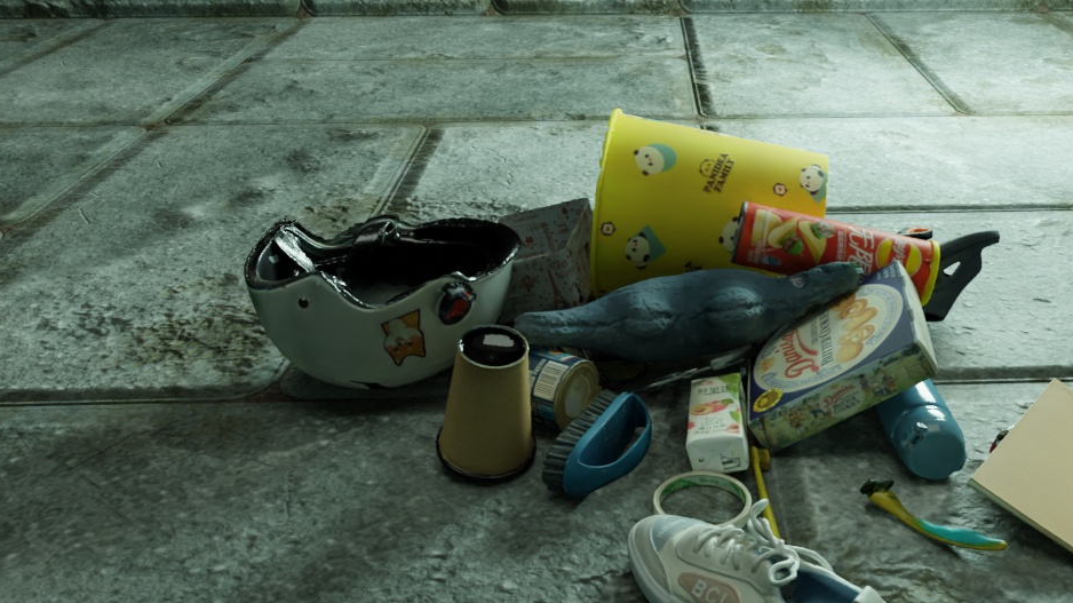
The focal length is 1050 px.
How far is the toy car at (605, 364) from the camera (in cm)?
114.7
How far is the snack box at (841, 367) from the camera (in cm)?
103.6
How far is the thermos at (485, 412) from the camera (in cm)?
95.1
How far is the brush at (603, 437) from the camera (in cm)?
96.4
